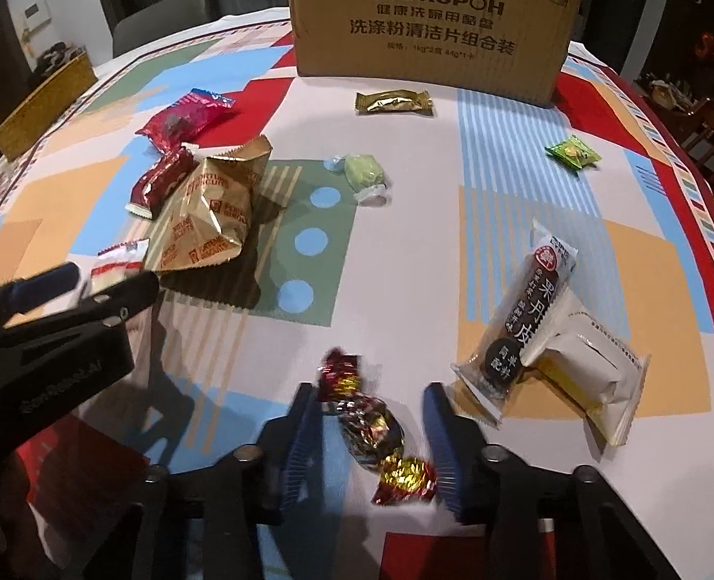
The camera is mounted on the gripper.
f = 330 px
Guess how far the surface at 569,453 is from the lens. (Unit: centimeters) 10.5 cm from the camera.
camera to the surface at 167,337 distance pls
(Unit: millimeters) 142 mm or so.
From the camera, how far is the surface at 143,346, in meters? Somewhere near 0.140 m.
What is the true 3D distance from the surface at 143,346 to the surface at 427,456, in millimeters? They're about 144 mm apart.
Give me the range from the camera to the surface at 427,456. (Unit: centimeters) Somewhere near 11.2 cm.
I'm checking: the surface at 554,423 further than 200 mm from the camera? No
